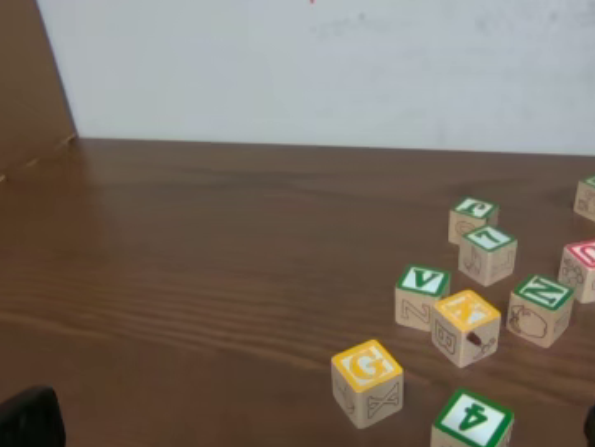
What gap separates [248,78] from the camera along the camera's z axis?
63.2 cm

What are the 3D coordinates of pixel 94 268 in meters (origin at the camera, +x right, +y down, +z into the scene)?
(-0.171, 0.038, 0.460)

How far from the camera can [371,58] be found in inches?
22.76

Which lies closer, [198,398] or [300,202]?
[198,398]

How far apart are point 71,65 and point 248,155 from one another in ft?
0.879

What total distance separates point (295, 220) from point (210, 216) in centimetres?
8.4

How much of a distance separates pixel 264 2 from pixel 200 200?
22.7cm

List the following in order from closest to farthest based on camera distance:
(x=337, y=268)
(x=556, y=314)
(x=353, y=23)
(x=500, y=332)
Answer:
(x=556, y=314) < (x=500, y=332) < (x=337, y=268) < (x=353, y=23)

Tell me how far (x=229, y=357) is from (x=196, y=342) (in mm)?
30

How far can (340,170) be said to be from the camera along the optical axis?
0.578 meters

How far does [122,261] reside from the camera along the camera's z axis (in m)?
0.463

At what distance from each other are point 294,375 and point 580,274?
204 millimetres

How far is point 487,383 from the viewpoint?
30.8cm

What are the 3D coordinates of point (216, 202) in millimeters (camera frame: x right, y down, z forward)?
(-80, -21, 543)

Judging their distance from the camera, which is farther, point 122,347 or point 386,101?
point 386,101

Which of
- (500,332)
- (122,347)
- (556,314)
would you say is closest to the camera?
(556,314)

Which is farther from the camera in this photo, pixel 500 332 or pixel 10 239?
pixel 10 239

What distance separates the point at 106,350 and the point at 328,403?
159mm

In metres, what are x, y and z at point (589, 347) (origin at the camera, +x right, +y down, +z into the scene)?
(0.182, 0.077, 0.324)

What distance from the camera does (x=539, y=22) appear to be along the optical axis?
0.512 meters

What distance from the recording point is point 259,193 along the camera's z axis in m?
0.549

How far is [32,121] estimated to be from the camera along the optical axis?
0.679 meters

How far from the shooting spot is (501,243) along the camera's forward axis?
1.242 feet
